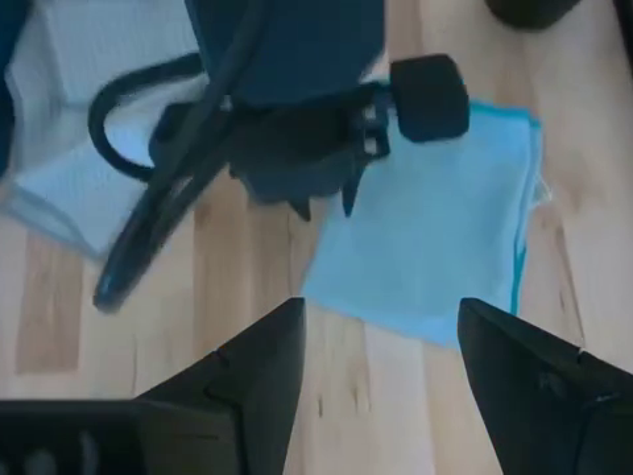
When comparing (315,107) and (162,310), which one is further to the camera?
(162,310)

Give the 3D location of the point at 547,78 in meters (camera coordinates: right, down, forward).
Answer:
(0.213, -0.146, 0.381)

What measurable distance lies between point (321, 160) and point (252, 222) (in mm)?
178

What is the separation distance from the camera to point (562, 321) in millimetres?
330

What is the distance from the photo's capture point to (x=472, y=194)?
0.352 m

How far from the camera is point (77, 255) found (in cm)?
35.0

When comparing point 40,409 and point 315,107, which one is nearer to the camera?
point 40,409

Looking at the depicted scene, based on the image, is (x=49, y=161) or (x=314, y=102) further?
(x=49, y=161)

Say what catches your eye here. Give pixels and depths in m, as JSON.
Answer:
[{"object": "light blue towel", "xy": [439, 224], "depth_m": 0.346}]

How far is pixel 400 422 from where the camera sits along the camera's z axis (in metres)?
0.315

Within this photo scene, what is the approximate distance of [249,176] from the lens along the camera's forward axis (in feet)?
0.639

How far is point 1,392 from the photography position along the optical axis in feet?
1.073

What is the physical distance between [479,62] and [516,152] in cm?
9.7

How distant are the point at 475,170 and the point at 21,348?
1.267 feet

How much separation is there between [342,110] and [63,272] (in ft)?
0.912

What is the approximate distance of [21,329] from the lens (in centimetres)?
33.8

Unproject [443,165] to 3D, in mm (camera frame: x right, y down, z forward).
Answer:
(109, -61, 359)

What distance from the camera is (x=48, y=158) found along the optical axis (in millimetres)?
348
